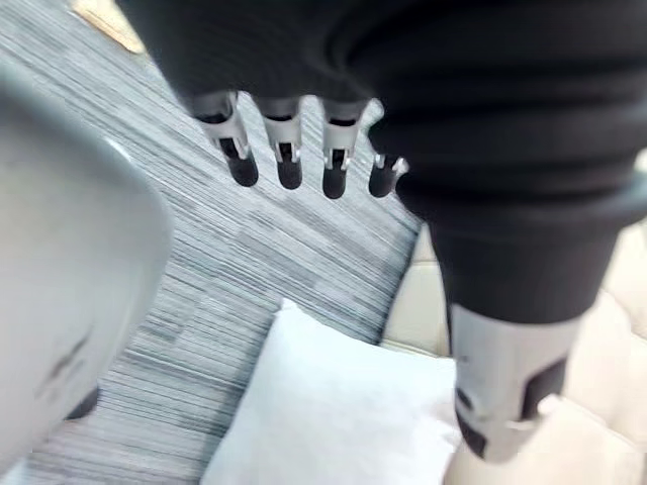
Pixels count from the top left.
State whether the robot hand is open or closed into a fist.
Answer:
Open
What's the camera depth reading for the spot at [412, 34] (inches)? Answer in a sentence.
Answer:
The spot at [412, 34] appears at a camera distance of 1.8 in.
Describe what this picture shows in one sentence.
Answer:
A robot hand with its fingers spread reaches over a pale pillow next to cream upholstery, with grey streaked flooring below.
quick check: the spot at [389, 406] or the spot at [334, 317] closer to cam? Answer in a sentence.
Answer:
Looking at the spot at [389, 406] and the spot at [334, 317], the camera sits closer to the spot at [389, 406].
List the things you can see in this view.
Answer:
A black and white robotic hand, a white pillow, cream upholstered seating, a grey floor and a blurry pale rounded shape are in view.
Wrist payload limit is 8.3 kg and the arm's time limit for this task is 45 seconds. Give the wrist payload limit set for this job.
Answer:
8.3 kg
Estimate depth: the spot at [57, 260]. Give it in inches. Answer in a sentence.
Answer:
The spot at [57, 260] is at a depth of 4.0 in.
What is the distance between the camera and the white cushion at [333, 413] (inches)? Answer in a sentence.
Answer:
The distance from the camera to the white cushion at [333, 413] comes out to 16.9 in.
